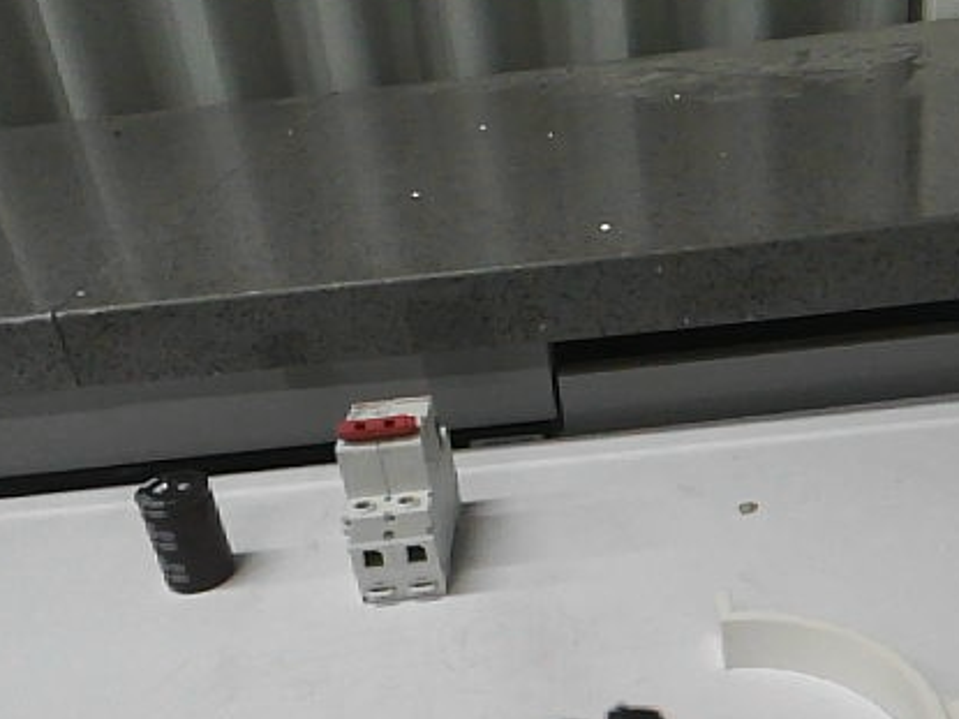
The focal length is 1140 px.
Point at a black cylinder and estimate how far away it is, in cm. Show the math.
Location: (174, 502)
Edges: (165, 473), (207, 589)
Apparent size = sqrt((207 - 165)^2 + (589 - 473)^2) = 123 px
Real size ≈ 5.3 cm
Depth = focal length * real size / apparent size = 1140 * 5.3 / 123 = 49.1 cm
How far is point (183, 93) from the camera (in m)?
1.022
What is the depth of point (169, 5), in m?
0.980
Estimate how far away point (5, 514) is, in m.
0.587
